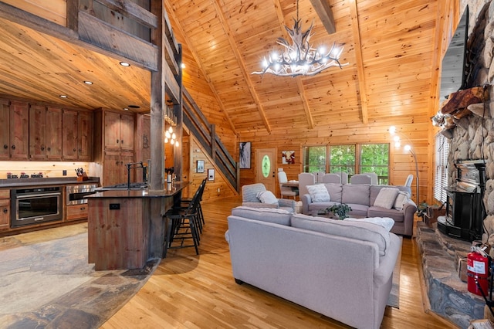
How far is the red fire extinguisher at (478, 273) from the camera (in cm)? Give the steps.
Endpoints: (478, 251), (478, 295)
Physical span ≈ 35.5 cm
Span in the image = 295 − 251 = 44 px
Focal length ≈ 240 px
Distance = focal length × physical span ÷ span in the image = 240 × 35.5 ÷ 44 = 193.6 cm
